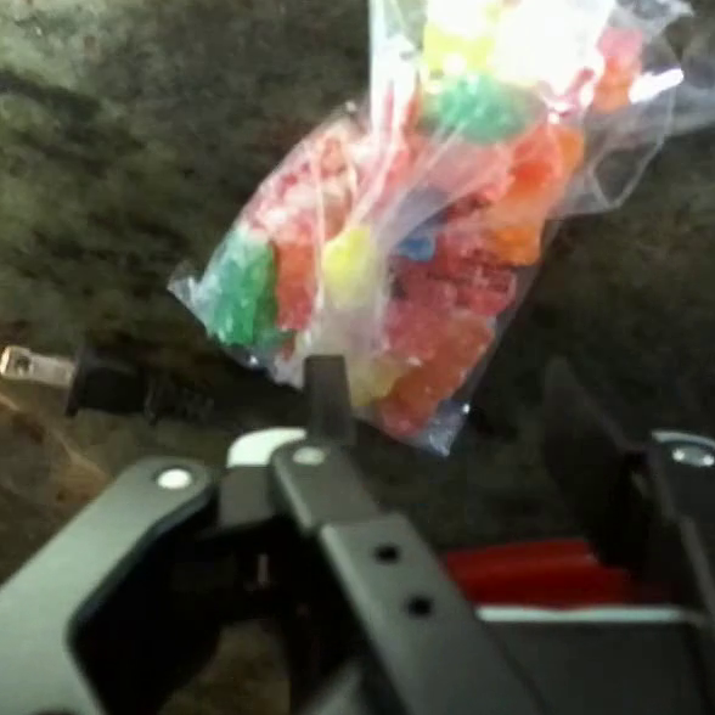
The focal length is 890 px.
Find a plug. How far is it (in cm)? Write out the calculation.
Location: (107, 383)
Opposite edges: (103, 411), (108, 353)
Apparent size = √((108 - 103)² + (411 - 353)²) = 58 px
Real size ≈ 1.5 cm
Depth = focal length · real size / apparent size = 890 · 1.5 / 58 = 23.0 cm
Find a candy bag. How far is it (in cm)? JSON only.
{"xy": [377, 255], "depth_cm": 19.7}
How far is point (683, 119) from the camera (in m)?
0.210
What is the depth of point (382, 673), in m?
0.078
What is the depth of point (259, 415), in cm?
24.4
